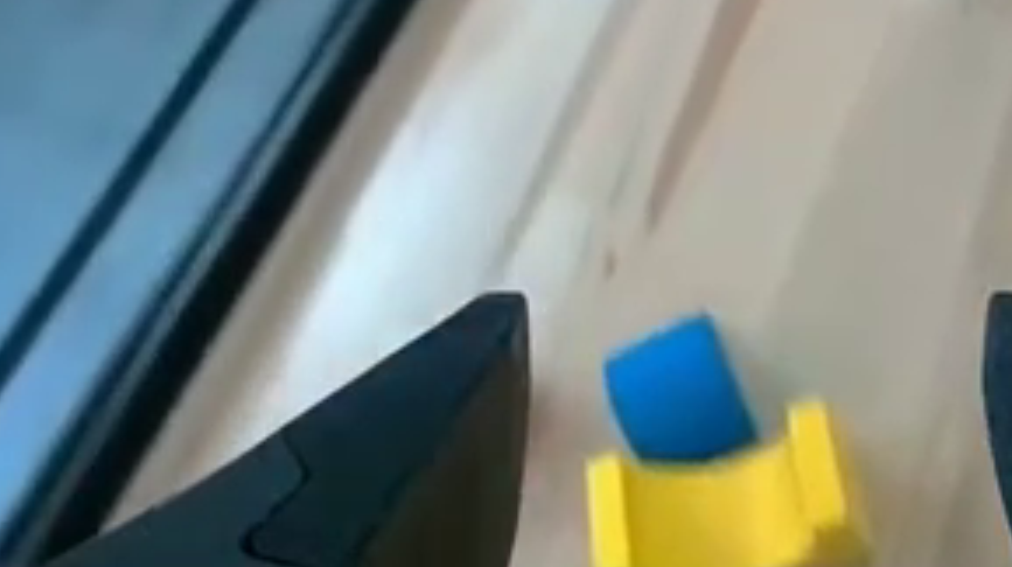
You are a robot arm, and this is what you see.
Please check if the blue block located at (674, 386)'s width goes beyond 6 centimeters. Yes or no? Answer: No.
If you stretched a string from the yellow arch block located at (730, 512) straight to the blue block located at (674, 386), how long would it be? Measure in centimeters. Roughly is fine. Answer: 3 centimeters.
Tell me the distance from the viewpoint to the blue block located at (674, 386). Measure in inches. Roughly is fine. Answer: 11 inches.
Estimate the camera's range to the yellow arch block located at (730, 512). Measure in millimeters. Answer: 274 millimeters.
